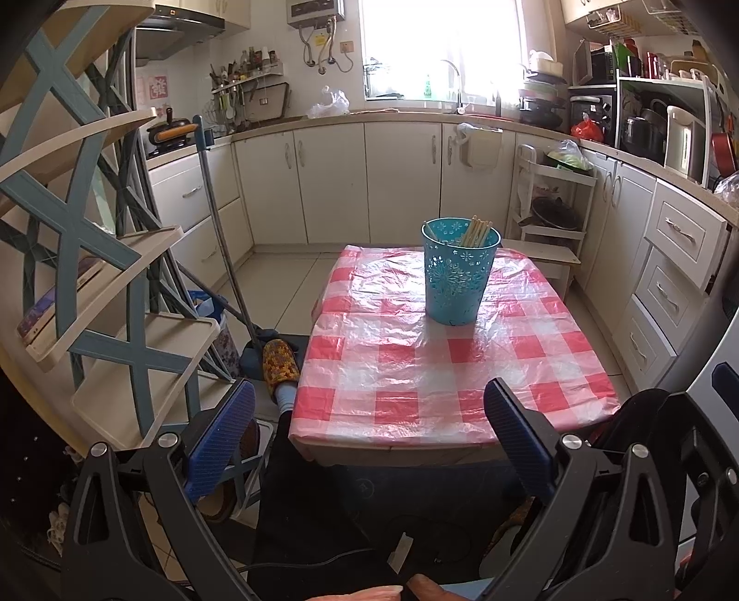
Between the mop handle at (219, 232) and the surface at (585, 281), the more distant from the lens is the surface at (585, 281).
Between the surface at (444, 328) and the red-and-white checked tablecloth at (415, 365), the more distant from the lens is the surface at (444, 328).
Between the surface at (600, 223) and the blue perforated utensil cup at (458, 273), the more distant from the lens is the surface at (600, 223).
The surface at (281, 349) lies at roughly 83.8 cm from the camera.
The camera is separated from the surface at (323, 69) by 140.1 cm.
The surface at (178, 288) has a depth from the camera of 51.8 cm.
